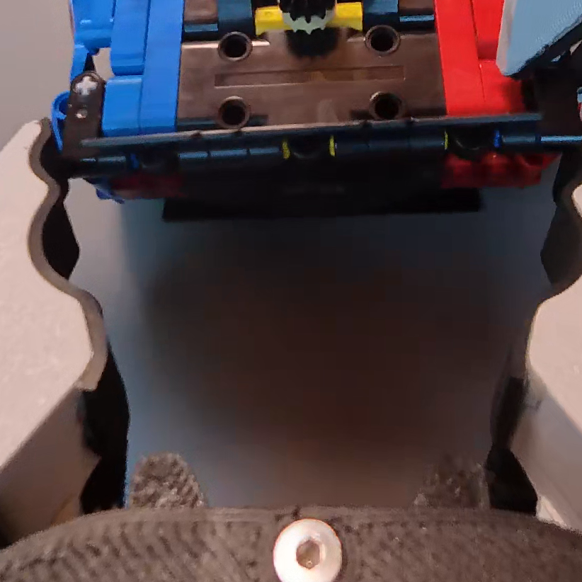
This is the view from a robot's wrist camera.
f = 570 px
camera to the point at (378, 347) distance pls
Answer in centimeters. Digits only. 15.4
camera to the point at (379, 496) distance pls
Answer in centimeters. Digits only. 15.0
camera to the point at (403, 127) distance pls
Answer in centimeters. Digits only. 10.6
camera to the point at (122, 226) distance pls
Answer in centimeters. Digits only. 16.4
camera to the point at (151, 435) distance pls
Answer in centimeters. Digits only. 15.7
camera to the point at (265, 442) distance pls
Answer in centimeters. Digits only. 15.4
